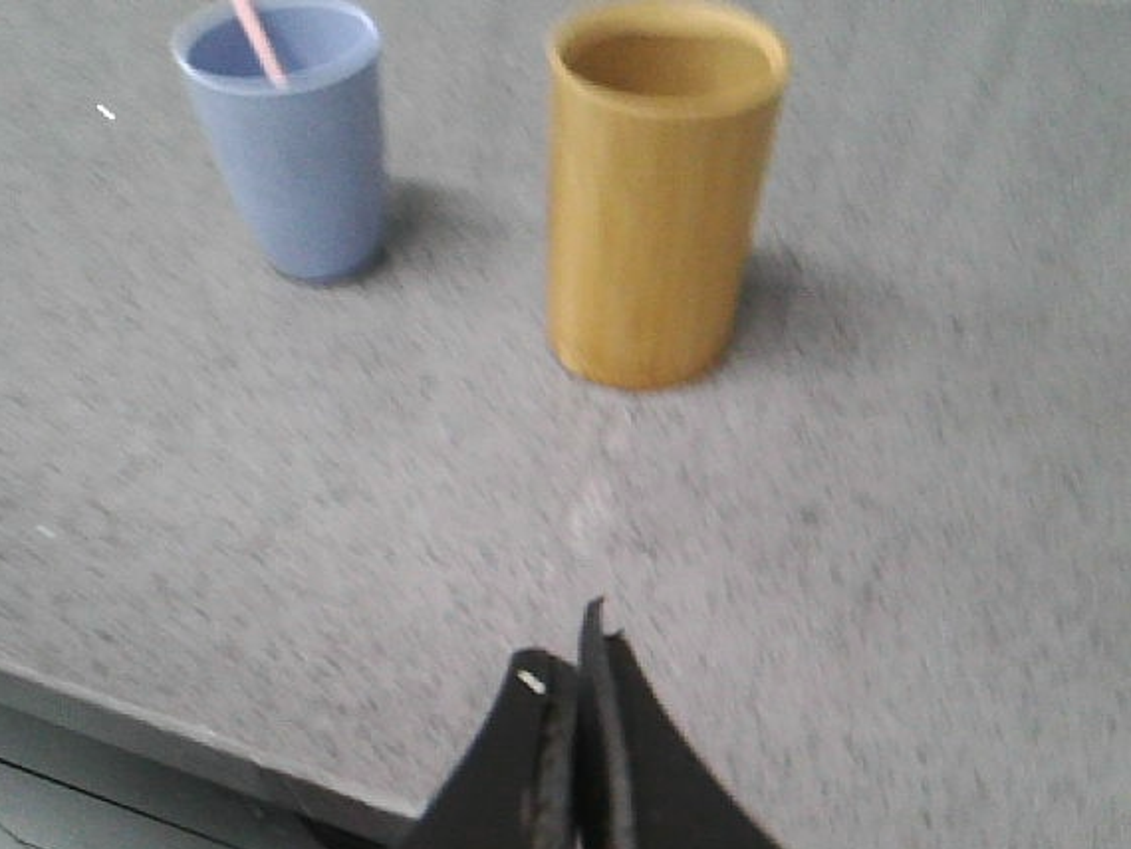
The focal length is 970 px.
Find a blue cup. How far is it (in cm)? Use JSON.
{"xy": [298, 147], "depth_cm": 38.8}
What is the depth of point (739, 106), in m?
0.311
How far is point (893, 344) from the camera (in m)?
0.420
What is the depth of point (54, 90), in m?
0.570
